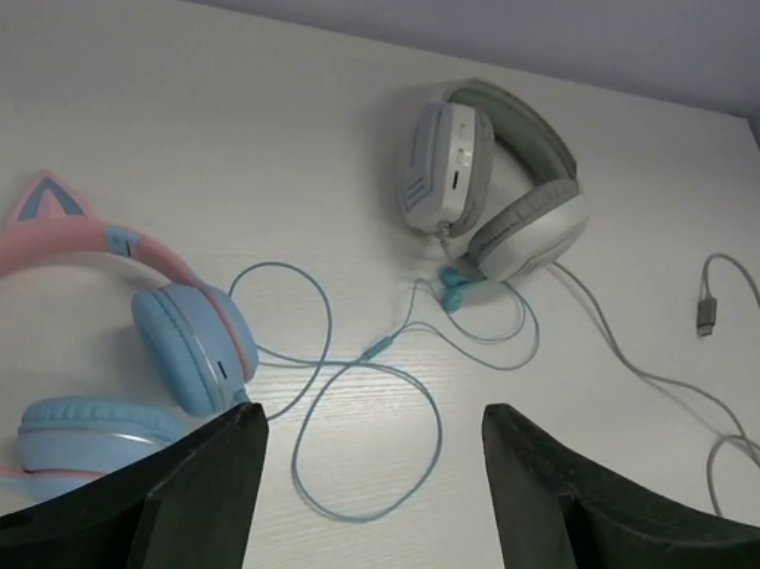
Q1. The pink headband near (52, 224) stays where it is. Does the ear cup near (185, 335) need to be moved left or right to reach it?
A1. left

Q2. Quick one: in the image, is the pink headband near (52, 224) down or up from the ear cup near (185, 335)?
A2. up

